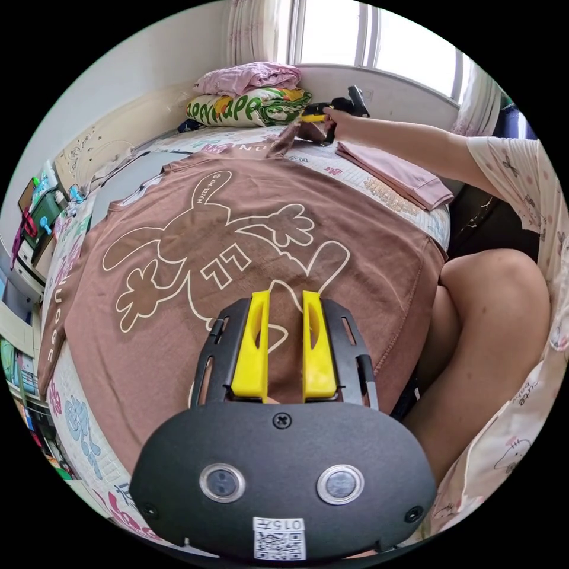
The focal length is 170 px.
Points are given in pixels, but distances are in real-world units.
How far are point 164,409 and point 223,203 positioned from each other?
353 mm

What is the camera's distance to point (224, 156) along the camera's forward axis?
468 millimetres

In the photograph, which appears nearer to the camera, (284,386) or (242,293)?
(284,386)

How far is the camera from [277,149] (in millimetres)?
469

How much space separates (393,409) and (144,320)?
375 mm

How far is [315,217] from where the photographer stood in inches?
10.76

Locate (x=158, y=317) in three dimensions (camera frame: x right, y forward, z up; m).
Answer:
(-0.177, 0.186, -0.038)

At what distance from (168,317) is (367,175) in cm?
64.2

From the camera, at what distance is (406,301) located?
20.4 centimetres

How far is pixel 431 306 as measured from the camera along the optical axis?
0.705 feet

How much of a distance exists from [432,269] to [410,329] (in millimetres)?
147

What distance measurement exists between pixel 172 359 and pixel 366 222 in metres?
0.38

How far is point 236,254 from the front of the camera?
233 millimetres

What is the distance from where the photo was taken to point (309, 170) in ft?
1.23

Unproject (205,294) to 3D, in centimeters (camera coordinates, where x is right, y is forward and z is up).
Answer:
(-10.9, 20.4, -0.6)

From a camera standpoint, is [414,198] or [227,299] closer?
[227,299]

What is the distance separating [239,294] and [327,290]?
4.45 inches

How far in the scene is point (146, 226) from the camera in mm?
268

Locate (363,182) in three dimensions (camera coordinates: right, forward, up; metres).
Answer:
(0.225, 0.401, 0.318)

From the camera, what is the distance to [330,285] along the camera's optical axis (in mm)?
214

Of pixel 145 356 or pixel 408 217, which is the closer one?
pixel 145 356

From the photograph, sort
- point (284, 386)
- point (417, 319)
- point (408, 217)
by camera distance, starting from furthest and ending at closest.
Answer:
point (408, 217)
point (417, 319)
point (284, 386)

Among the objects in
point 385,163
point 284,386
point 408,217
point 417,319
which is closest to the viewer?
point 284,386
